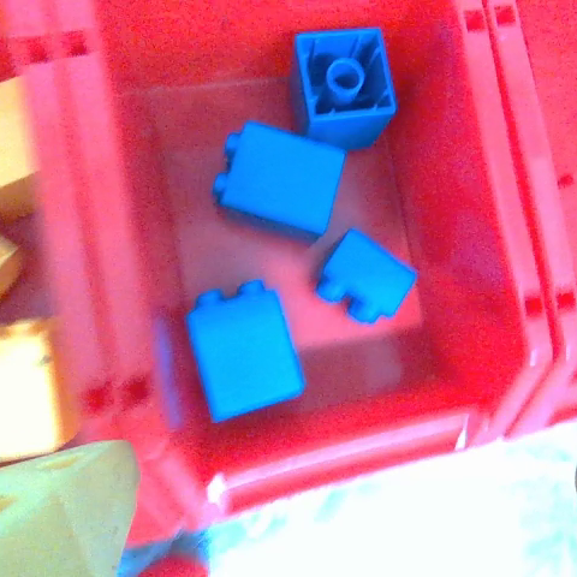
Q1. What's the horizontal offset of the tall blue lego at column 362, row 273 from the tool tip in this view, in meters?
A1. 0.003 m right

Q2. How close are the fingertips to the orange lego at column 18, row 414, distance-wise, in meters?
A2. 0.121 m

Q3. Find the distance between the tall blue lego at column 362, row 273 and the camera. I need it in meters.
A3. 0.177 m

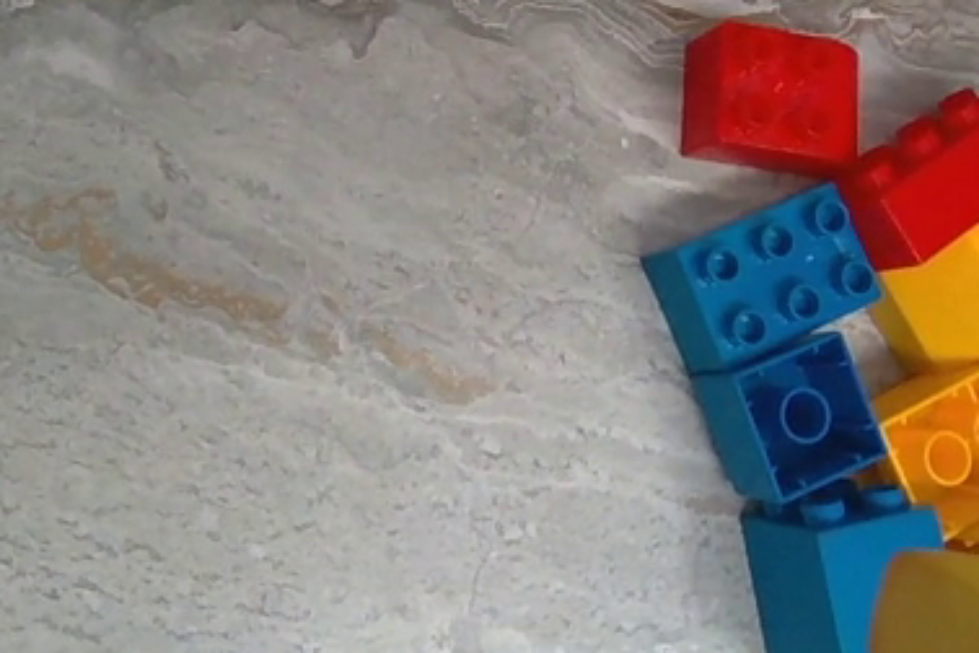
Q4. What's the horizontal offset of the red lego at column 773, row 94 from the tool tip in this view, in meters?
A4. 0.104 m right

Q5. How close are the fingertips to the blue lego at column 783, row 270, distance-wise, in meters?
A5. 0.189 m

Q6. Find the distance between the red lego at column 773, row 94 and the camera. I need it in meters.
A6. 0.253 m

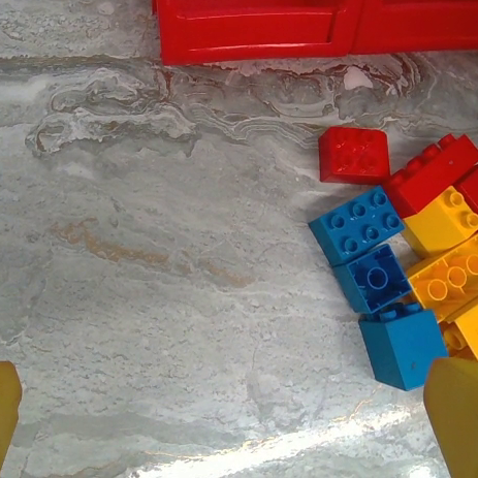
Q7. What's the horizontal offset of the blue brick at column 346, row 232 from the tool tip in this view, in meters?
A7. 0.077 m right

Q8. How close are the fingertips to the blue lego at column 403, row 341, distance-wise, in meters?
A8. 0.171 m

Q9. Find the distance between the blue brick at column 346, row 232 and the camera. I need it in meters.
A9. 0.246 m

